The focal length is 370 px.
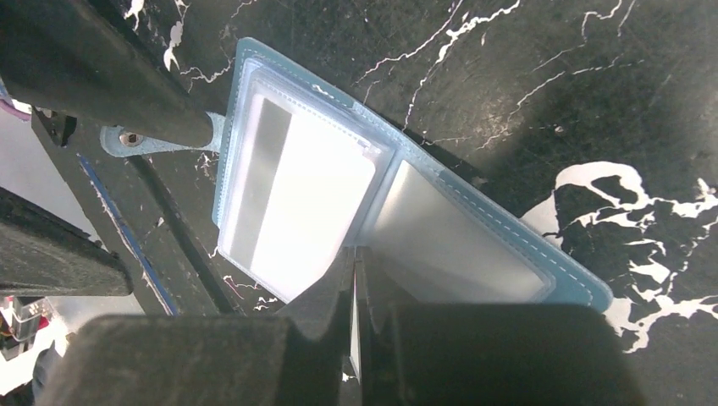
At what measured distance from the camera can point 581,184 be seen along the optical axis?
103 millimetres

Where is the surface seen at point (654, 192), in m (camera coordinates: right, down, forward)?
(0.076, -0.004, 0.094)

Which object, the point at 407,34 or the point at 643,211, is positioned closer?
the point at 643,211

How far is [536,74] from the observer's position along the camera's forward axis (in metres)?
0.100

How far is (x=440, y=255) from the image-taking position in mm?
131

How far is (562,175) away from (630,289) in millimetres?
38

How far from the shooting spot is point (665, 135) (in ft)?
0.292

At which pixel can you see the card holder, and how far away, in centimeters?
(499, 222), 11.7 centimeters

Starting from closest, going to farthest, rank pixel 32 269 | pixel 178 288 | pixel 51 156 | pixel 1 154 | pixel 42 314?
pixel 32 269 < pixel 178 288 < pixel 51 156 < pixel 1 154 < pixel 42 314

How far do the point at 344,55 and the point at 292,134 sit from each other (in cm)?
3.4

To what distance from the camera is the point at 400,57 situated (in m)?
0.121

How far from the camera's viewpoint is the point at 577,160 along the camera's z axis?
0.333 feet

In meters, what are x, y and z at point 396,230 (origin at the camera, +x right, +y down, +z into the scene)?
(0.014, 0.009, 0.136)

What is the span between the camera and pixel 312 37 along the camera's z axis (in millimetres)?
137

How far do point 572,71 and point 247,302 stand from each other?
20.6 centimetres

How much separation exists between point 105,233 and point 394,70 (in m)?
0.323

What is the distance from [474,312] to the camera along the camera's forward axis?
0.111 ft

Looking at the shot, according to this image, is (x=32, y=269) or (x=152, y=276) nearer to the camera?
(x=32, y=269)

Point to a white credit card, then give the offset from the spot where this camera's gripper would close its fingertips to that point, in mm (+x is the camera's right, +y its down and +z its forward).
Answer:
(301, 199), offset (-21, -22, -3)
